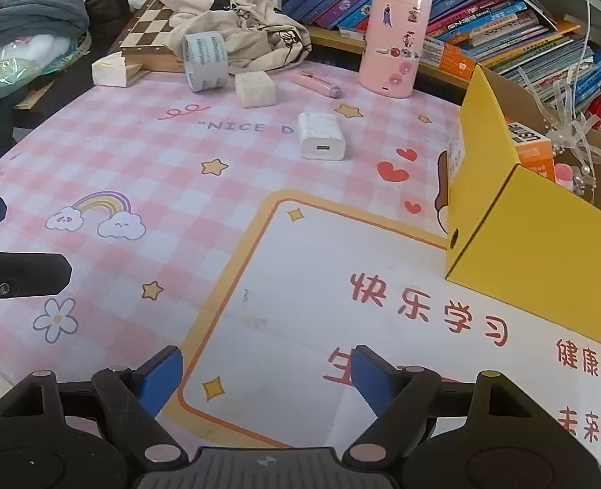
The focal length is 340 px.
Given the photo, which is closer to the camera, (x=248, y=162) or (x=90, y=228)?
(x=90, y=228)

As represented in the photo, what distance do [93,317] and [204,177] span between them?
0.163 m

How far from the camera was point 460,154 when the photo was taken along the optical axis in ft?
1.055

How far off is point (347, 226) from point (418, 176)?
0.397ft

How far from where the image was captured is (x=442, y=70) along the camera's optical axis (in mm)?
501

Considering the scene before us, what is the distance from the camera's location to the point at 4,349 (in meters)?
0.179

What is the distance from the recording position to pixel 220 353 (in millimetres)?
208

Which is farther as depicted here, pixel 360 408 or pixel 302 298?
pixel 302 298

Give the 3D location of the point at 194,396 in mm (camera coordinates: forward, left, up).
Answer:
(187, 62, -90)

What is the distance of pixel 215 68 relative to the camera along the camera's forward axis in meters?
0.390

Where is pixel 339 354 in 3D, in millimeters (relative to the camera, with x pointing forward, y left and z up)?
(217, -26, -70)

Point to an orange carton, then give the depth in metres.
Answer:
(530,151), 0.225 metres

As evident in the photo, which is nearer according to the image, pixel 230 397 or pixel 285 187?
pixel 230 397

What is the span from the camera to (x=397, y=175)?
0.347 m

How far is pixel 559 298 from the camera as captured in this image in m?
0.228

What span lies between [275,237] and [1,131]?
0.488 metres

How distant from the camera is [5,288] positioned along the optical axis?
0.328ft

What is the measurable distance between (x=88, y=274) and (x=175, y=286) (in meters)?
0.074
